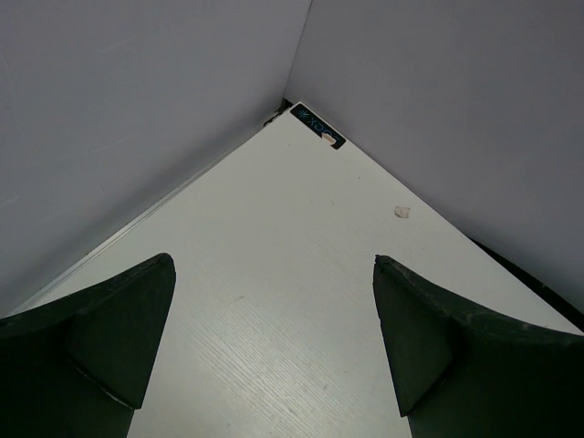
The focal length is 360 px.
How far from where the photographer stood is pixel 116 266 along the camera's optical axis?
44.8 cm

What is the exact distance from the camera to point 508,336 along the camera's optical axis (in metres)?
0.064

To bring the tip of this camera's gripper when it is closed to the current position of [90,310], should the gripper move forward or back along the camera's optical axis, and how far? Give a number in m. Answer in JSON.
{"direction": "back", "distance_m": 0.063}

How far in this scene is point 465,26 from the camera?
1.435 feet

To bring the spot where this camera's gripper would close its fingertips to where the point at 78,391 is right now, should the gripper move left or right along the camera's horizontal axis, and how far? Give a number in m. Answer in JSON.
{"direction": "left", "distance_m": 0.042}

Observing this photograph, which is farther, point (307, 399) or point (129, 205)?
point (129, 205)

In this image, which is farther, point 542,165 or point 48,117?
point 542,165

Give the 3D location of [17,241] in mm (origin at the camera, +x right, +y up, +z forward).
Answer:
(-279, -20, 370)

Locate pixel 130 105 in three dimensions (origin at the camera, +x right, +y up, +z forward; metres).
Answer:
(-0.161, 0.122, 0.372)

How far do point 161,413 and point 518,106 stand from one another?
0.575m

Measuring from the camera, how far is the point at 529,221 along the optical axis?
1.837ft

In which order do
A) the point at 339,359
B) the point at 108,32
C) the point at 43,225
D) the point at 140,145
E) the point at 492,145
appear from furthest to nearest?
the point at 492,145, the point at 339,359, the point at 140,145, the point at 43,225, the point at 108,32

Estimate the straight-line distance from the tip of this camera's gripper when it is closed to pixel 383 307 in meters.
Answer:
0.047

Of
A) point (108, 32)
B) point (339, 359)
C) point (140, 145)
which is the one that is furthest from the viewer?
point (339, 359)

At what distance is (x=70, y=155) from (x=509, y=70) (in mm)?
516

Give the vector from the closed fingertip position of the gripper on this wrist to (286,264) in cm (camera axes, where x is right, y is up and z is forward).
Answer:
(0.8, -4.2, 35.7)

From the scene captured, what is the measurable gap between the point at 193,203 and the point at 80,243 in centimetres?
15.4

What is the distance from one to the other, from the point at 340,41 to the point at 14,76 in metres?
0.432

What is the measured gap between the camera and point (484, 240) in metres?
0.634

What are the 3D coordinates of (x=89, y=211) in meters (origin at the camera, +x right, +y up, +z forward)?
(-0.238, 0.014, 0.434)

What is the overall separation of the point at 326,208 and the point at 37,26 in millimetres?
413

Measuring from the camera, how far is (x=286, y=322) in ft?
1.542

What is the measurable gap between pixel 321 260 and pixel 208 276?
0.163m

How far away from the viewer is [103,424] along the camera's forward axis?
0.305 feet

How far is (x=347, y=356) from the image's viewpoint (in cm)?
46.9

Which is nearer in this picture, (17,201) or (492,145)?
(17,201)

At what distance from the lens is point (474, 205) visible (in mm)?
597
